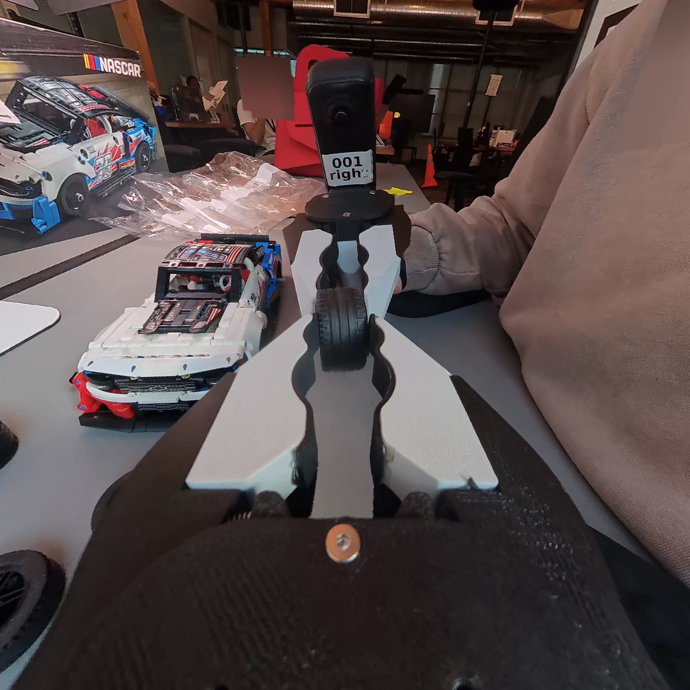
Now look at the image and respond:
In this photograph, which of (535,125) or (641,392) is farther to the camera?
(535,125)

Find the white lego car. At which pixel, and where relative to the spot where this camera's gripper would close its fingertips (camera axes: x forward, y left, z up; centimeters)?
[175,336], offset (5.9, 12.4, -0.8)

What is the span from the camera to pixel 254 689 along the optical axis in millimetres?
36

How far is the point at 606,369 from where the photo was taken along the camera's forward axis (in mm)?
194

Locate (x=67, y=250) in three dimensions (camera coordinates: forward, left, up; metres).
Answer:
(0.448, 0.429, 0.146)

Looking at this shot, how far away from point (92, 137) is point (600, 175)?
2.254 feet

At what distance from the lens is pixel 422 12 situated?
15.552 feet

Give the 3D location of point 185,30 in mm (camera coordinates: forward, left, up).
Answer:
(4458, 2460, 4845)

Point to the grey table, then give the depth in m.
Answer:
(448, 354), 0.292 m

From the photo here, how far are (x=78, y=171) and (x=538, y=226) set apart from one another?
26.88 inches

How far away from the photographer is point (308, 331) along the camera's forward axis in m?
0.119

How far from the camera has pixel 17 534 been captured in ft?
0.489

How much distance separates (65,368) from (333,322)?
0.851 feet

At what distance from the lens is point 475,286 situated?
0.382m

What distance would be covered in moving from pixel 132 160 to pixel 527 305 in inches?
27.20

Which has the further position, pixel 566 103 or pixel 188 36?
pixel 188 36

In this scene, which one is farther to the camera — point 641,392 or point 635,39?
point 635,39

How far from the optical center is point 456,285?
367 mm

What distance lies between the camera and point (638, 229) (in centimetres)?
18.4

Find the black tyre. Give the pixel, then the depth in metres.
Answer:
[341,328], 0.133 metres
